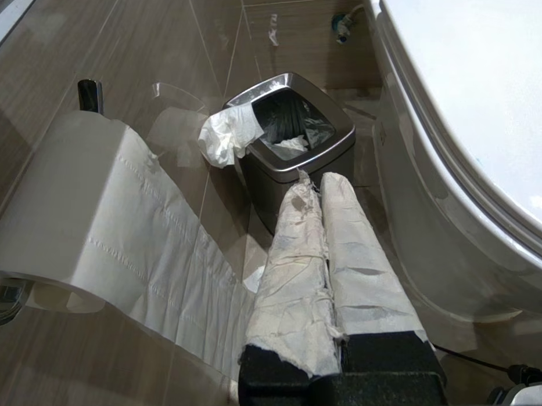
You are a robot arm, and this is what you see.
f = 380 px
Operator: Which one is closer to the lens, the point at 3,320 or the point at 419,111, in this image?
Robot: The point at 3,320.
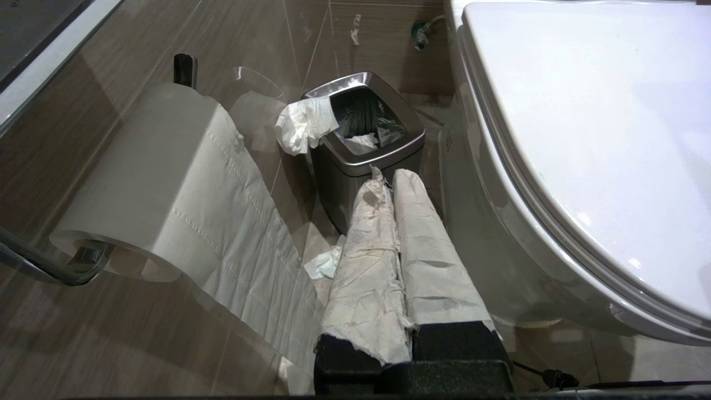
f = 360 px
Operator: Which one is closer to the lens, the point at 447,202 or the point at 109,318, in this image?
Robot: The point at 109,318.
